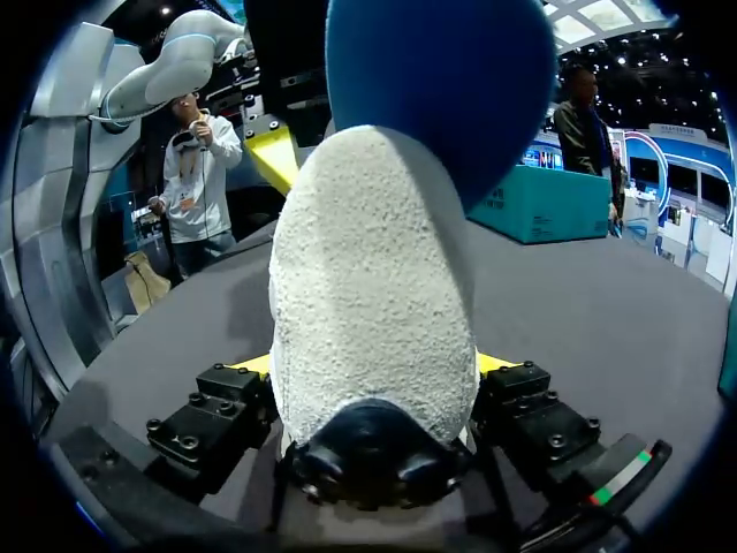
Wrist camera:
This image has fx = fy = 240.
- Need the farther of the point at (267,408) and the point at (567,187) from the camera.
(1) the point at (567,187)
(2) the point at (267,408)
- 1
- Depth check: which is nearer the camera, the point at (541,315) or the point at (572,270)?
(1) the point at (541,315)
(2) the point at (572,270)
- 1
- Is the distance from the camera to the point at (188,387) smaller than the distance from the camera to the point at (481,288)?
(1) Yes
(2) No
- 1
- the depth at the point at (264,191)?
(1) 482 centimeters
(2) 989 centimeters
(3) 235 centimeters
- 3
